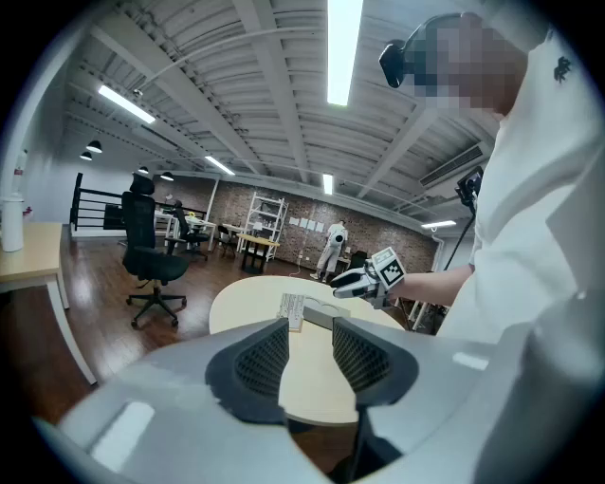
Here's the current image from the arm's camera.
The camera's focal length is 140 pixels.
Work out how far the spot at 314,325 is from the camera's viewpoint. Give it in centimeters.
About 54.6 cm

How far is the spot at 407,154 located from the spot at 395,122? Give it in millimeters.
About 692 mm

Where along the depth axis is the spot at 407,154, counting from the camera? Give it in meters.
About 1.890 m

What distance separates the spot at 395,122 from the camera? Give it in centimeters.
About 142.8 cm

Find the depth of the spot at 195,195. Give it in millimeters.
About 4708 mm

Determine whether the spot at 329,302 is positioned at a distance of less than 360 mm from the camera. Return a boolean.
False

